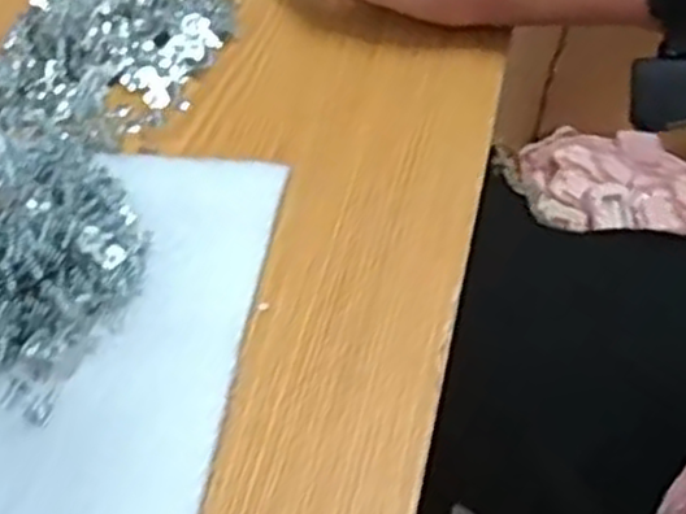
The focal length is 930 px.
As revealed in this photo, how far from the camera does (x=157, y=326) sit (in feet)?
1.23

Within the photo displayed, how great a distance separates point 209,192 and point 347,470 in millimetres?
142

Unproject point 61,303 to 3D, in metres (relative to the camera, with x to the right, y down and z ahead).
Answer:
(-0.114, 0.019, 0.370)

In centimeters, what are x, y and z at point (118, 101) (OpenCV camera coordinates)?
(-11.4, -7.9, 46.6)

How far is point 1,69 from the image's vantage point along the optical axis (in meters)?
0.47

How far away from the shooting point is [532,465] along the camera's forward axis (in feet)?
1.70

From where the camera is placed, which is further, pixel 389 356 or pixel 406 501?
pixel 389 356

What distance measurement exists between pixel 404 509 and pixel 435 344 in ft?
0.23

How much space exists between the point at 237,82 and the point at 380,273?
0.460 ft

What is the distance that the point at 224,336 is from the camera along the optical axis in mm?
376

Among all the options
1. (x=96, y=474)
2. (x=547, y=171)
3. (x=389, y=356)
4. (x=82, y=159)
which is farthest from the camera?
(x=547, y=171)

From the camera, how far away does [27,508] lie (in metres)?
0.33

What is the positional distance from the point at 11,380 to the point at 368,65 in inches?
9.50

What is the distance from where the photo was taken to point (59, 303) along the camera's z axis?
369 millimetres

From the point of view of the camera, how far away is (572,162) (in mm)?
1284

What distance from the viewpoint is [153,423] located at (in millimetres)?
353

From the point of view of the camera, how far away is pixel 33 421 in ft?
1.15

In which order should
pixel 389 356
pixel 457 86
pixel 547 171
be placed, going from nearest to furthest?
pixel 389 356
pixel 457 86
pixel 547 171

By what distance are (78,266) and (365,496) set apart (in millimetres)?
147

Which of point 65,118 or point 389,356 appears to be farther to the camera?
point 65,118

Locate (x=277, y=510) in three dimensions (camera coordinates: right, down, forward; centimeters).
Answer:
(-2.4, 9.1, 33.8)

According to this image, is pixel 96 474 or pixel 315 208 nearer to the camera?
pixel 96 474

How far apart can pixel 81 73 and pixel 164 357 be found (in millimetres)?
177
